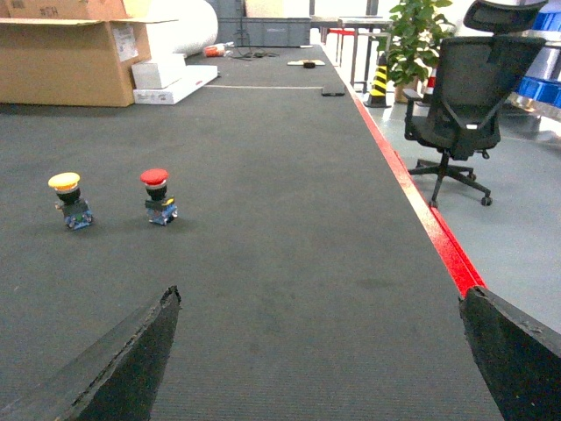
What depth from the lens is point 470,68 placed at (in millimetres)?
1857

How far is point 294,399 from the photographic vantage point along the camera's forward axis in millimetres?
304

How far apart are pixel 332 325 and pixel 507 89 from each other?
6.941ft

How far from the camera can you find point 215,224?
53.8 cm

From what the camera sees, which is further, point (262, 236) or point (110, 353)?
point (262, 236)

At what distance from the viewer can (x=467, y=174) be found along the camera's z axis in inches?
101.04

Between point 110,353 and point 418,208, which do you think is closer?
point 110,353

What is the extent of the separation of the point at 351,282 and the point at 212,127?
69.5 centimetres

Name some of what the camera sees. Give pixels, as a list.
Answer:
- black office chair (465, 97)

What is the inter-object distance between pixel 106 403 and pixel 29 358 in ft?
1.159

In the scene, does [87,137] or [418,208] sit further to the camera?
[87,137]

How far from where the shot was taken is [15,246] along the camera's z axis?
485 millimetres

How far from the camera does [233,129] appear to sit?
958 mm

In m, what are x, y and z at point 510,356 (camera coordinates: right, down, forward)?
(0.052, 0.032, 0.080)

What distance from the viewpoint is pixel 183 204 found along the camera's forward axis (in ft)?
1.938

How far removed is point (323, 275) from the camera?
43.9 cm

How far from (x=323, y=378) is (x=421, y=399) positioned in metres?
0.086

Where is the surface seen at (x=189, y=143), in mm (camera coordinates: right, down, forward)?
(-234, -183, 860)
